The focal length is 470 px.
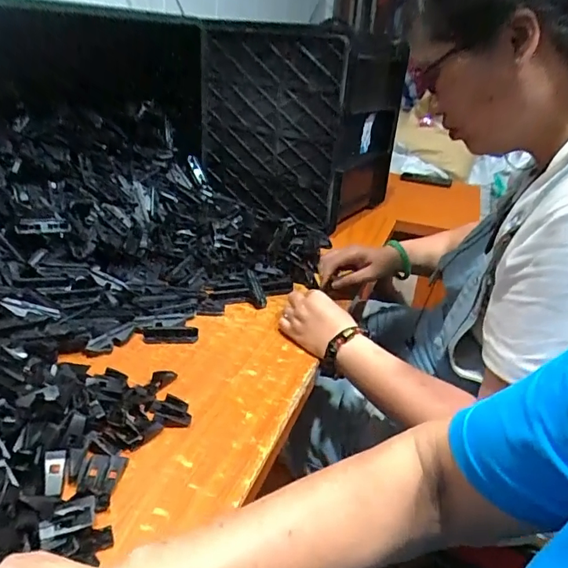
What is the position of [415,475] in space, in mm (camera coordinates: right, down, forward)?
(91, 132, 322)

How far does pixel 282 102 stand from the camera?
1012 mm

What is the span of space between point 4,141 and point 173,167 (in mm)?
329

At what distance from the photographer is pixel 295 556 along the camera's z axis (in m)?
0.300

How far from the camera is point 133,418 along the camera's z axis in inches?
19.96

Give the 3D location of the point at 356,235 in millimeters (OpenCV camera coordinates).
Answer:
(184, -124, 1192)

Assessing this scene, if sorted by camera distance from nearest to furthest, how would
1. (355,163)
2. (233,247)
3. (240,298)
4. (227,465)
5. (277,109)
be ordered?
(227,465) < (240,298) < (233,247) < (277,109) < (355,163)

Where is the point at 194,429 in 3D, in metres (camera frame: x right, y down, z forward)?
(-0.097, 0.157, 0.505)

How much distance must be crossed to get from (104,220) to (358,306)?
0.514 metres

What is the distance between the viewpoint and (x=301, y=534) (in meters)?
0.306

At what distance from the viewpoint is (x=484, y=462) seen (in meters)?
0.281

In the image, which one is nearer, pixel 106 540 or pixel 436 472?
pixel 436 472

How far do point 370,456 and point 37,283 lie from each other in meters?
0.550

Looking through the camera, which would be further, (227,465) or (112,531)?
(227,465)

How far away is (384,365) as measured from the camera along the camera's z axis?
0.561 metres

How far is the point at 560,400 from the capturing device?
0.808ft

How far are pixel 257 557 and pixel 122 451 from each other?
22.9 centimetres

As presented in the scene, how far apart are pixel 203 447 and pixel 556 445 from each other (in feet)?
1.116

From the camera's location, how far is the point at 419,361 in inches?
27.83

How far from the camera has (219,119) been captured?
1072mm

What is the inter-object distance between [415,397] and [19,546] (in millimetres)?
400

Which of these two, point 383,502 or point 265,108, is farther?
point 265,108

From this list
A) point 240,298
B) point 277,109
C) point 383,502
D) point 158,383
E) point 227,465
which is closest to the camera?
point 383,502
